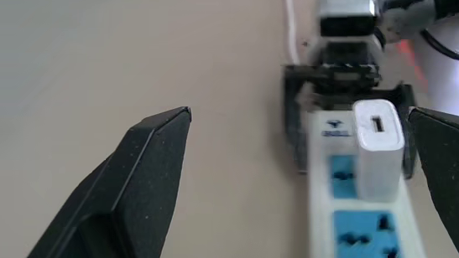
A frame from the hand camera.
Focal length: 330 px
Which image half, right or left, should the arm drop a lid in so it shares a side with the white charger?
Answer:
Right.
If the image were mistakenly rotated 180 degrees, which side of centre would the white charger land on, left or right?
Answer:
Left.
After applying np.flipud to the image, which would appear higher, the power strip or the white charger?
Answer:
The power strip.
